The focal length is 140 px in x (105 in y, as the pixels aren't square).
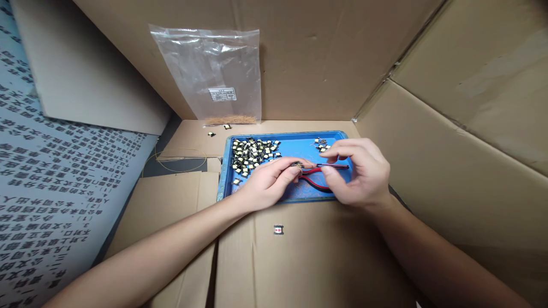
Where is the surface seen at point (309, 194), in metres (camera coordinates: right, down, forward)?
(0.081, 0.117, 0.299)

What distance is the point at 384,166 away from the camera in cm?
16.2

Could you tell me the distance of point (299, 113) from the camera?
0.420 meters

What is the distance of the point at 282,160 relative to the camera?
0.704 ft

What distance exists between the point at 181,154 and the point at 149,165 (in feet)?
0.260

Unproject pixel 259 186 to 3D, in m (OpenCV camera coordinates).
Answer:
(-0.020, 0.064, 0.208)

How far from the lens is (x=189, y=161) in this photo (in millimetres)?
359

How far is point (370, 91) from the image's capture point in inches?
13.74

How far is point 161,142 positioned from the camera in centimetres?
40.4

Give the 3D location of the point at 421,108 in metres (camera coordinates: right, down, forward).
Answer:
(0.271, -0.111, 0.247)

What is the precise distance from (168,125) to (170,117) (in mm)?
52

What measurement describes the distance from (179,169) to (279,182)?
10.66 inches

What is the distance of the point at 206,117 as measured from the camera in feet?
1.374

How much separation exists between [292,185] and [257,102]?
11.85 inches

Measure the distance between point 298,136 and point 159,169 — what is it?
37.6 centimetres

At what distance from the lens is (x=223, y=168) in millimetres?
307

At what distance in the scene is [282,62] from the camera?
0.290 meters

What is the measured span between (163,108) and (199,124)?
135 mm
